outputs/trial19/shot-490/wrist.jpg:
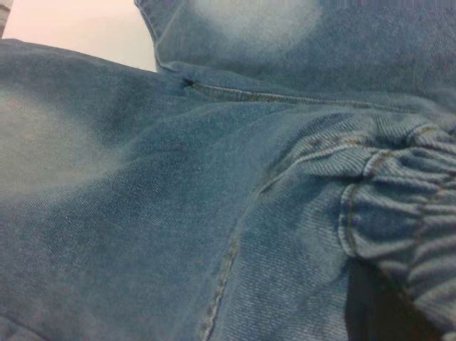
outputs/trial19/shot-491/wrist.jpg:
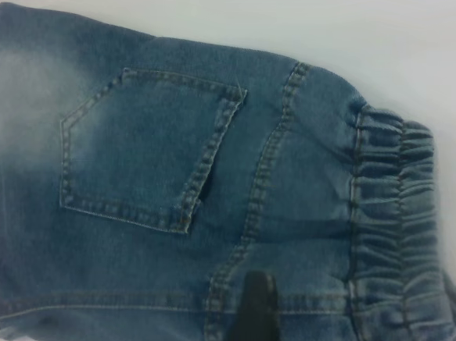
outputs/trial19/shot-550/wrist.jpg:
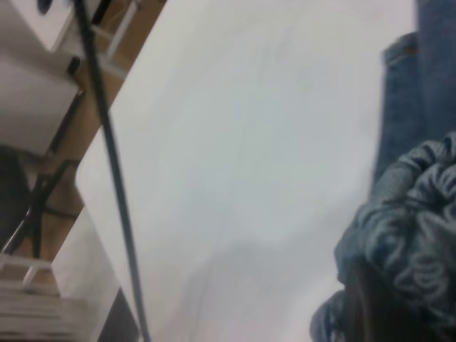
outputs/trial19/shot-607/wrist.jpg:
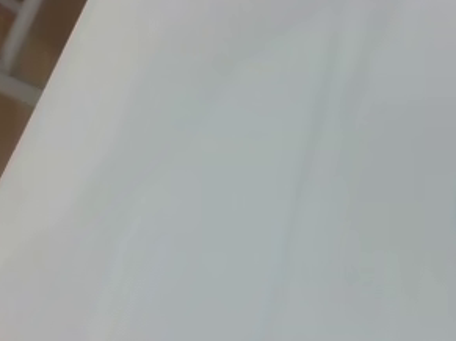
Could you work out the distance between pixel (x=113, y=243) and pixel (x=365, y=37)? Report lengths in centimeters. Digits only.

21.1

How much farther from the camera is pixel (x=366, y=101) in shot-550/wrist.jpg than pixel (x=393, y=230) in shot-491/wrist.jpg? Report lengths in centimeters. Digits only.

12.6

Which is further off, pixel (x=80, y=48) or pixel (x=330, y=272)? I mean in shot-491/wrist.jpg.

pixel (x=80, y=48)

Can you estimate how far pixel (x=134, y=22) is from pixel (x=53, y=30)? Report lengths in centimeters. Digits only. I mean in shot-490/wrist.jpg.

21.0

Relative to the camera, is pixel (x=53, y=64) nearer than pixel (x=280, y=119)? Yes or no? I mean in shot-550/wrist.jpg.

No.

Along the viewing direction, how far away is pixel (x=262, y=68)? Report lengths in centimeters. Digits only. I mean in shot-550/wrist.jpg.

48.8

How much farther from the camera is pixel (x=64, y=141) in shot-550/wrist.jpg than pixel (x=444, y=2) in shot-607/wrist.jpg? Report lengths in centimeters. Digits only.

293.1

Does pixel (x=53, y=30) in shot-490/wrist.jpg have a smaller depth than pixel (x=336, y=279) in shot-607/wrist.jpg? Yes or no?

No.

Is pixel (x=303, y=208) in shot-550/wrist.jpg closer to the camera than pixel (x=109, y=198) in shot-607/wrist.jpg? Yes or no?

Yes.

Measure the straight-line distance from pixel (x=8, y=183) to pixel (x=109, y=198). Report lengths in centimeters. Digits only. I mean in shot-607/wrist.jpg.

15.0

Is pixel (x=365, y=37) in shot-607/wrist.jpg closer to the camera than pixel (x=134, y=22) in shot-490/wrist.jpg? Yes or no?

Yes.

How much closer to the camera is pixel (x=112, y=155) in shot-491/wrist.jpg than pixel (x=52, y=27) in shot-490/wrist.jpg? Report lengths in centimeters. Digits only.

32.1

